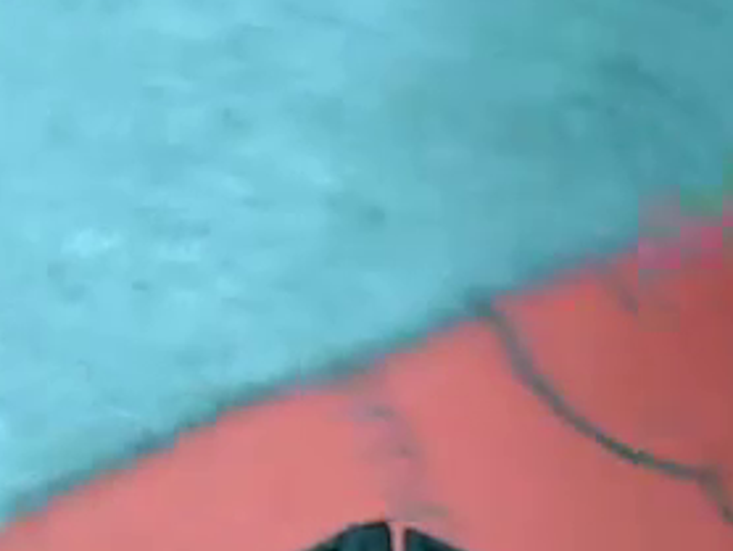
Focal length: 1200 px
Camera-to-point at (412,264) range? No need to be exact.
It's about 20 centimeters away.
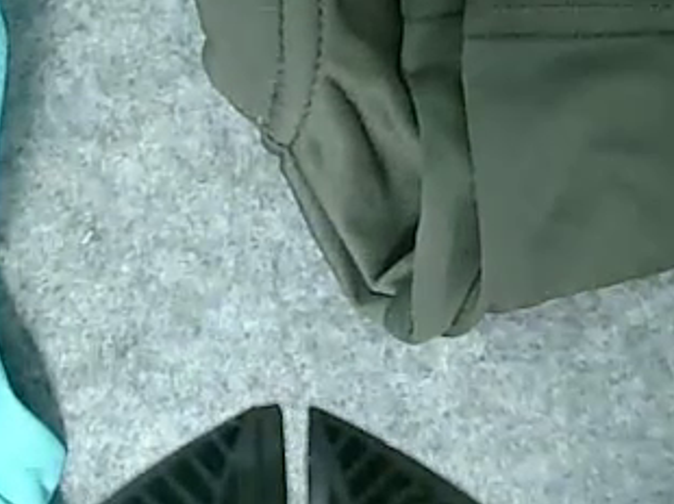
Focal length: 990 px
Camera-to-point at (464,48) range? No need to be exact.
It's about 18 centimeters away.
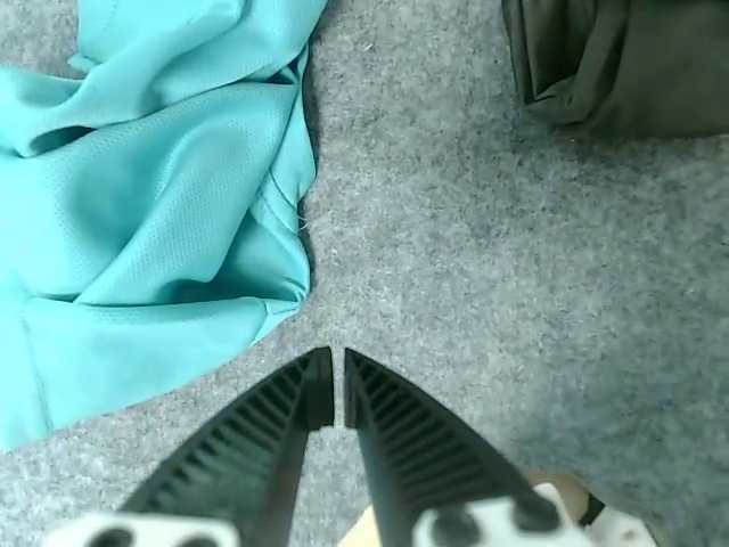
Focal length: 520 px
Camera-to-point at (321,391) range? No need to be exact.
It's about 12 centimeters away.
